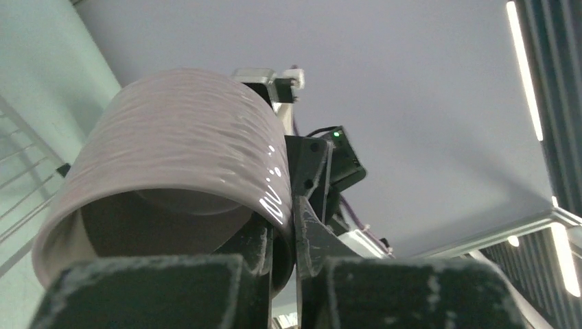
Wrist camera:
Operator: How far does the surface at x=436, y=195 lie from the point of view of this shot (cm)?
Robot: 83.2 cm
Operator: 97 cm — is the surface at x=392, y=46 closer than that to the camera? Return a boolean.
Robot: true
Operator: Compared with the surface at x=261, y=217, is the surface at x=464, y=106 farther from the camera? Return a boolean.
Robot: true
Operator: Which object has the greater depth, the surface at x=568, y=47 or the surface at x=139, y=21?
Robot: the surface at x=568, y=47
